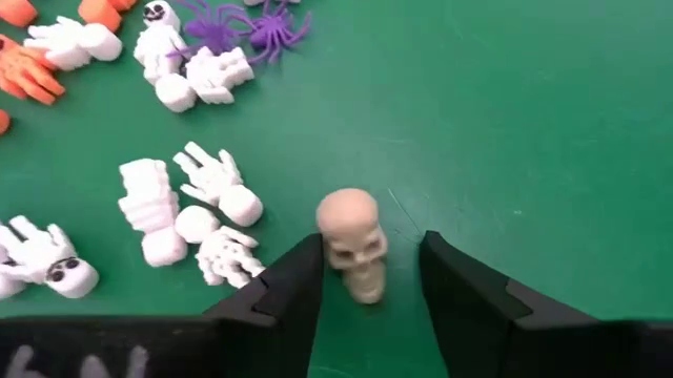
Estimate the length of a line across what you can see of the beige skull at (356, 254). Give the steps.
Actual size ≈ 3.5 cm
Edge pixels: (341, 189), (369, 304)
Size in the image = √((369 − 341)² + (304 − 189)²) = 118 px
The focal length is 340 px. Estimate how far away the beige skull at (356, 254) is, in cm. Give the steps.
Depth = focal length × actual size / size in the image = 340 × 3.5 / 118 = 10.1 cm
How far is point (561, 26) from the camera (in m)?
0.121
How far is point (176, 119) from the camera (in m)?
0.128
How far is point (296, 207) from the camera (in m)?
0.113
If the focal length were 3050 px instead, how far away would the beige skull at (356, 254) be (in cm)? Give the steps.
Depth = focal length × actual size / size in the image = 3050 × 3.5 / 118 = 90.5 cm
